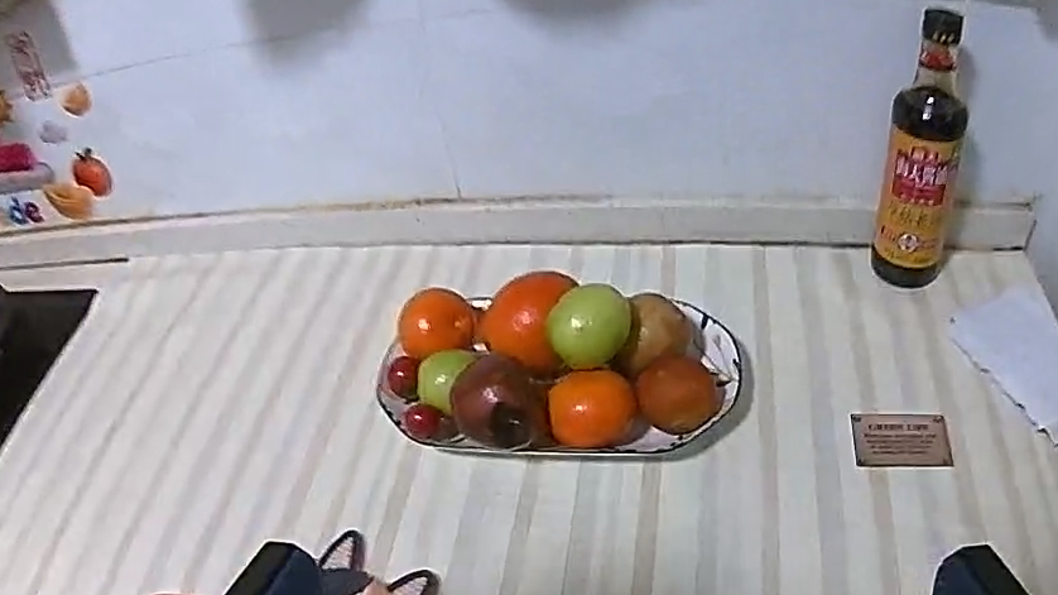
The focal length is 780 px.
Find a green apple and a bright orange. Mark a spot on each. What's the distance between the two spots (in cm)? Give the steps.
Green apple: at (591, 321), depth: about 52.5 cm
Bright orange: at (591, 407), depth: about 52.0 cm
Difference across the image: about 5.7 cm
Depth difference = 52.5 - 52.0 = 0.5 cm
Distance = sqrt(difference across the image^2 + depth difference^2) = sqrt(5.7^2 + 0.5^2) = 5.7 cm
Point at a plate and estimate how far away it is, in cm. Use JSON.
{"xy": [717, 344], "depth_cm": 59.8}
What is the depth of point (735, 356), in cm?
58.1
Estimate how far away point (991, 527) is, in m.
0.486
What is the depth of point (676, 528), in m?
0.510
